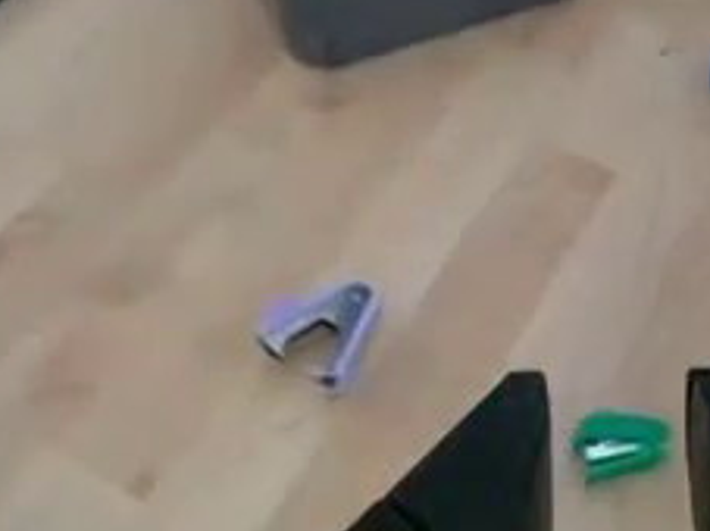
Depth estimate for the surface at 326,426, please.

approximately 43.0 cm

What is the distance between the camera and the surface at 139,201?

approximately 50.2 cm

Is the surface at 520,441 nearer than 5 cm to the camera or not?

no

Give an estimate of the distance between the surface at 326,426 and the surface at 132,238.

approximately 13.4 cm

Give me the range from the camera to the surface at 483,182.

approximately 49.7 cm

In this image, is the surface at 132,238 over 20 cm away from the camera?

yes

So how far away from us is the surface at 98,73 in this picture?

approximately 55.2 cm

